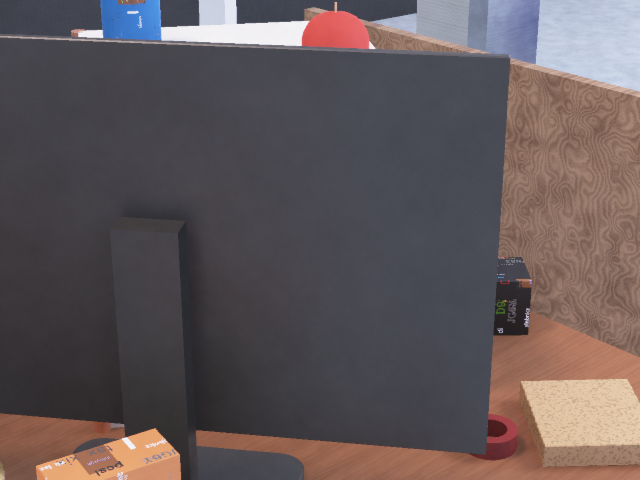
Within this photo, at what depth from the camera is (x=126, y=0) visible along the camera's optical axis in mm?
1301

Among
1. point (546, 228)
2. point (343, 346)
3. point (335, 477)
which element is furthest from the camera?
point (546, 228)

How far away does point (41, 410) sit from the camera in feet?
3.623

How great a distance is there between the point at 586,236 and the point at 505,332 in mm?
321

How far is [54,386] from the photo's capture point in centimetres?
109.2

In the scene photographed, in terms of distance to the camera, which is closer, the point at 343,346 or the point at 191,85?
the point at 191,85

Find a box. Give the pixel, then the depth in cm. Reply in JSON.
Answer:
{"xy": [583, 421], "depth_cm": 121.3}

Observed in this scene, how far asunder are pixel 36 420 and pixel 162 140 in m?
0.409

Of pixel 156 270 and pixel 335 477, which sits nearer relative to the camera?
pixel 156 270

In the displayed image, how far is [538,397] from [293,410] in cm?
30.5

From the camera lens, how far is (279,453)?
1188 millimetres

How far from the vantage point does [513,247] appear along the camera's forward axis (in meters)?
1.788

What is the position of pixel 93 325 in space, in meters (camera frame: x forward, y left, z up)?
(1.061, 0.190, -0.072)

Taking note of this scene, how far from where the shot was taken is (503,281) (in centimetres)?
139.4

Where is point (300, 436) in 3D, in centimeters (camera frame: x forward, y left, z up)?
(107.3, 1.7, -16.6)

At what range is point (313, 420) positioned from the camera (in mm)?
1065

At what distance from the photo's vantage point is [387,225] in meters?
0.983

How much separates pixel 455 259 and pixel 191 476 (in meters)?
0.300
